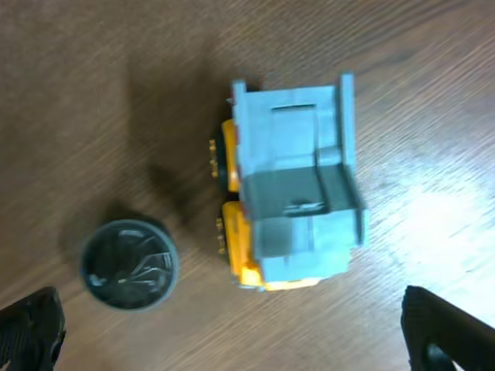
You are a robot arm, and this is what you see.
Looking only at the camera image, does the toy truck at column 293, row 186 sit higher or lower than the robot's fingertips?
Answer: The toy truck at column 293, row 186 is higher in the camera image.
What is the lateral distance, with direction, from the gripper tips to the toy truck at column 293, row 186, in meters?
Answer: That's 0.027 m right.
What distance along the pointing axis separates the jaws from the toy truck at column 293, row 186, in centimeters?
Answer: Something like 4.8 cm.
